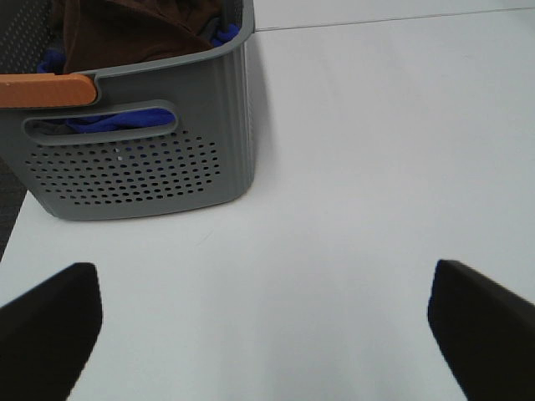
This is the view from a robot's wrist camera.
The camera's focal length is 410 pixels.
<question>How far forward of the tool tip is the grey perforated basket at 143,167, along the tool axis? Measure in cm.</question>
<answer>Approx. 26.4 centimeters.</answer>
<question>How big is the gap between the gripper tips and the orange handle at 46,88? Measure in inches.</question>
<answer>It measures 10.1 inches.</answer>
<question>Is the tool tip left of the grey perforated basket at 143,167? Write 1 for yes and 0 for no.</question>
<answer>0</answer>
